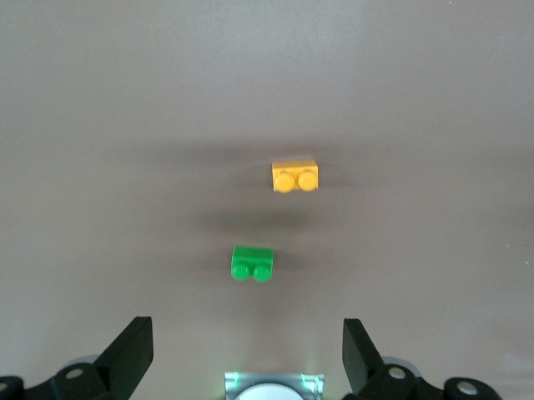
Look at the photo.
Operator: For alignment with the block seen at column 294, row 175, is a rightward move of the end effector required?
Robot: Yes.
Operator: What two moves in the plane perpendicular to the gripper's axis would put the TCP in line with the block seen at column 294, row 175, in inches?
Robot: Right 1.7 inches, up 3.0 inches.
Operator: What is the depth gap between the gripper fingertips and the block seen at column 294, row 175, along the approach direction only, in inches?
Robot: 11.4 inches.
